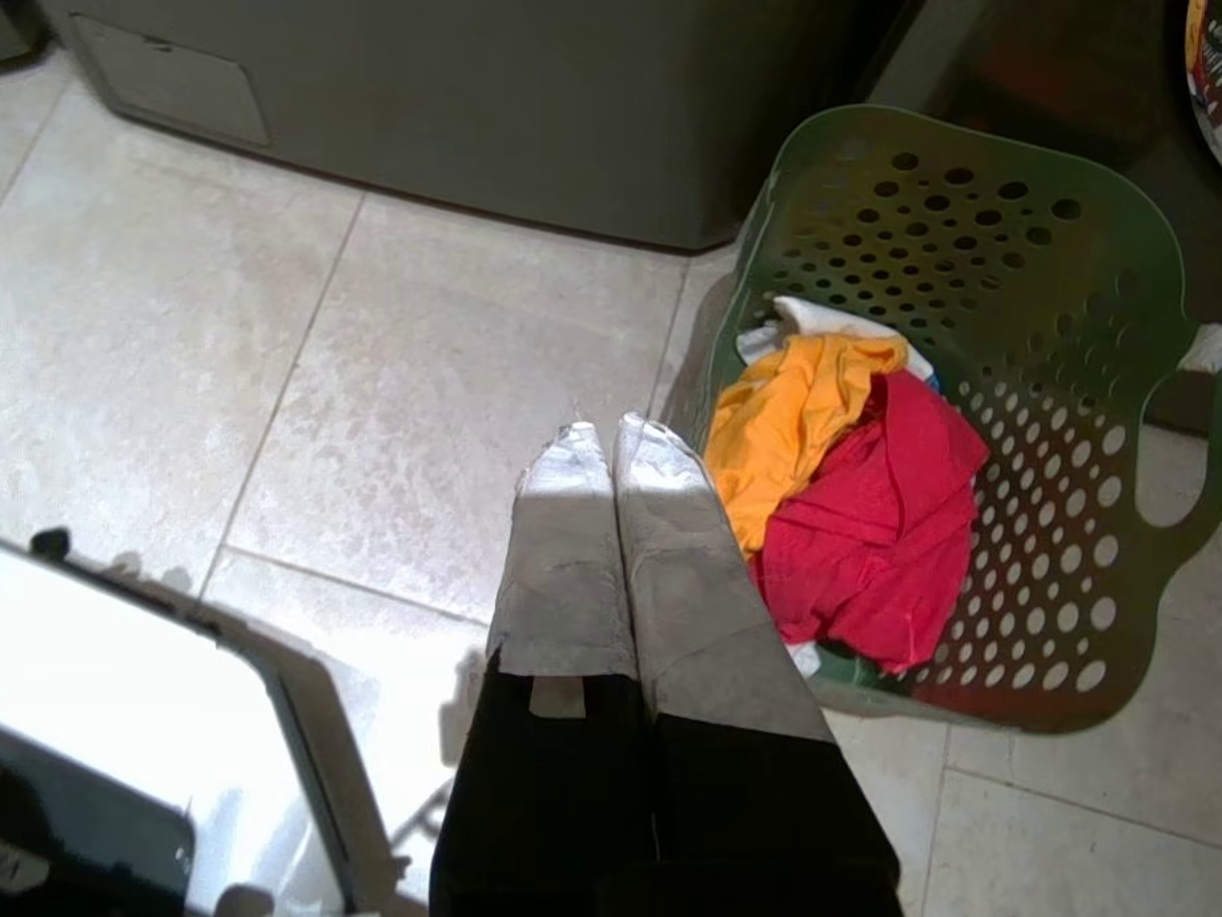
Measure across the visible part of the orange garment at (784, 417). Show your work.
Real size ~ 9.4 cm
Opposite edges: (738, 381), (826, 450)
Apparent size = sqrt((826 - 738)**2 + (450 - 381)**2) = 112 px
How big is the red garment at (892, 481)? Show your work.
Real size ~ 21.0 cm
Opposite edges: (833, 638), (928, 388)
Apparent size = sqrt((928 - 833)**2 + (638 - 388)**2) = 267 px
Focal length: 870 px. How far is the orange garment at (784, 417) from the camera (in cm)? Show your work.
Distance from the camera = focal length * real size / apparent size = 870 * 9.4 / 112 = 73.0 cm
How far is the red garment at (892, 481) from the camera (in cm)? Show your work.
Distance from the camera = focal length * real size / apparent size = 870 * 21.0 / 267 = 68.4 cm
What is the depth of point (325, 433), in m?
0.801
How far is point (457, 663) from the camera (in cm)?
74.8
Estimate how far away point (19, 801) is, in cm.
46.6
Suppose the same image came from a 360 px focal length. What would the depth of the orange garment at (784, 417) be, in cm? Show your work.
Distance from the camera = focal length * real size / apparent size = 360 * 9.4 / 112 = 30.2 cm
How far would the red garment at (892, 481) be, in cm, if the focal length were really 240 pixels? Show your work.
Distance from the camera = focal length * real size / apparent size = 240 * 21.0 / 267 = 18.9 cm
